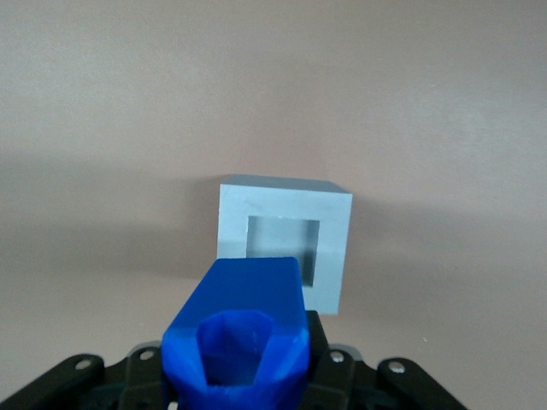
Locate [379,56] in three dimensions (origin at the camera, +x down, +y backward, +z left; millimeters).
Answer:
(-129, -285, -89)

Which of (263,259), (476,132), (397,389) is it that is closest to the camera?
(397,389)

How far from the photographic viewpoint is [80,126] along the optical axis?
283mm

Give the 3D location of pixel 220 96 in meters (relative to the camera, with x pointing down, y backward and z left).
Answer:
(-0.095, -0.284, 0.049)

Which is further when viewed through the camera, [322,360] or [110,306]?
[110,306]

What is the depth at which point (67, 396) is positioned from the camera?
0.089m

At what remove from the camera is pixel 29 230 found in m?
0.297

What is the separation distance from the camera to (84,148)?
0.939ft

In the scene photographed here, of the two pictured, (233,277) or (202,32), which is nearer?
(233,277)

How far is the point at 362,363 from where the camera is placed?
11.0cm

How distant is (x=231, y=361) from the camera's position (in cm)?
10.9

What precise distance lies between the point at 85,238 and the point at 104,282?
0.148 ft

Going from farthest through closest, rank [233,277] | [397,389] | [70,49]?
[70,49] → [233,277] → [397,389]

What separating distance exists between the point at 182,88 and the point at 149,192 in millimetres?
96

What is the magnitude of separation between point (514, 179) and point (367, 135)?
0.151 meters

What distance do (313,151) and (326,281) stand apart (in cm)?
11.9

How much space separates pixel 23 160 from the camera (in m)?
0.286

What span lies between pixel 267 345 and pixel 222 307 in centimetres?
2.4

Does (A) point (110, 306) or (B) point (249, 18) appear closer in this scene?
(B) point (249, 18)

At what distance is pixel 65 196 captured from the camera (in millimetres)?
293

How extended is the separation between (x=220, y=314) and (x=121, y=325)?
0.258 m

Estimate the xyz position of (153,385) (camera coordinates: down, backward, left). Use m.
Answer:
(0.046, -0.084, 0.032)

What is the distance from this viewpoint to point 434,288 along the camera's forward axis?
32.9cm
